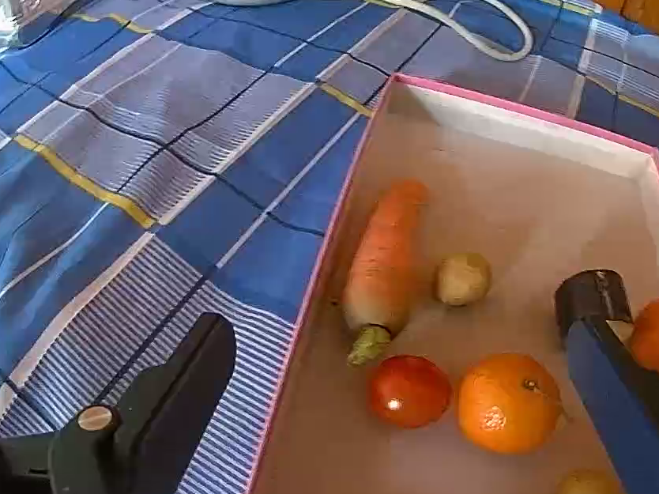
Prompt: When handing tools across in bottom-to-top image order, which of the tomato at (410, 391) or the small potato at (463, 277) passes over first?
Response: the tomato

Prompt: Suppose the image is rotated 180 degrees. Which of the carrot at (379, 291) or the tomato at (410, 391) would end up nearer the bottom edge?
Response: the carrot

